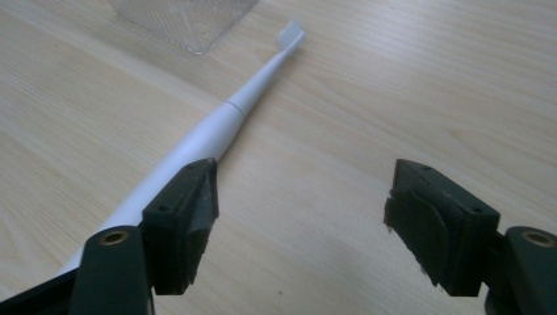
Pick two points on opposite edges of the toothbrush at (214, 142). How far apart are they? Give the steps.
Real span ≈ 2.2 cm
Endpoints: (196, 126), (224, 152)
Span in the image = sqrt((224 - 196)^2 + (152 - 126)^2) = 38 px
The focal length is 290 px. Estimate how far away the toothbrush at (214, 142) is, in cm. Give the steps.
Distance = focal length * real span / span in the image = 290 * 2.2 / 38 = 16.8 cm
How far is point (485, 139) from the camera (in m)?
0.176
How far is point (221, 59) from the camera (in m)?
0.213
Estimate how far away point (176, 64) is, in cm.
21.3
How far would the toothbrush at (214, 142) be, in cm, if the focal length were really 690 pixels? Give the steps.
Distance = focal length * real span / span in the image = 690 * 2.2 / 38 = 39.9 cm
